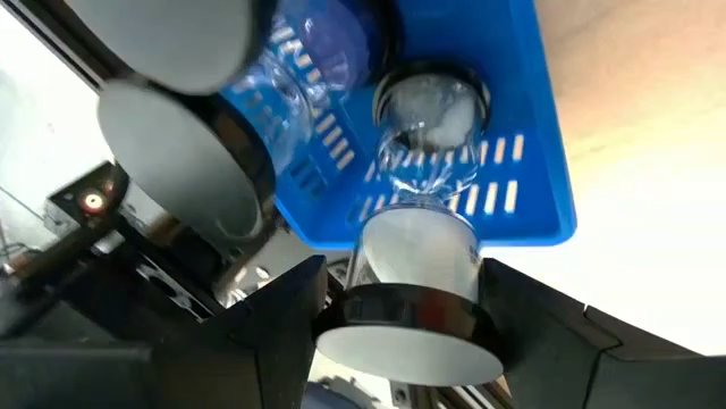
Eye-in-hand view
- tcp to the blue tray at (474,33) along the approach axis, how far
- 0.052 m
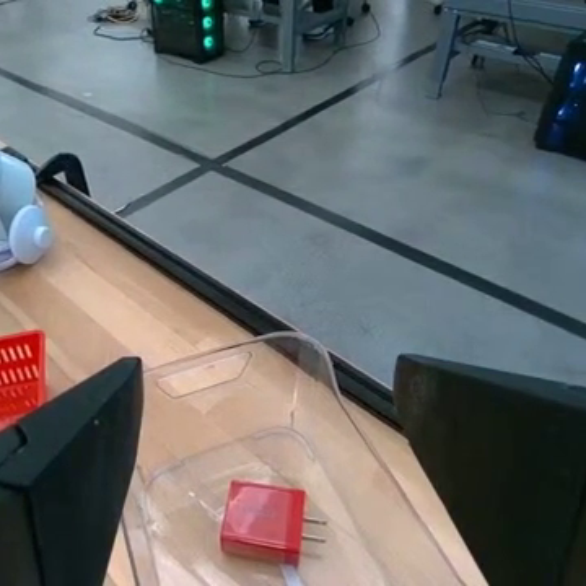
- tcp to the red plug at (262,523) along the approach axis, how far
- 0.194 m
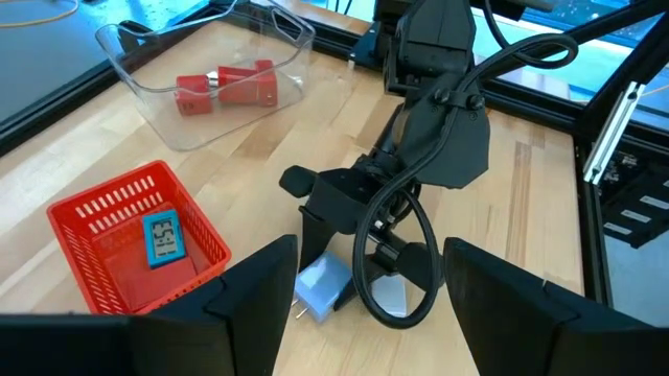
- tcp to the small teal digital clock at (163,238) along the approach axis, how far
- 0.220 m
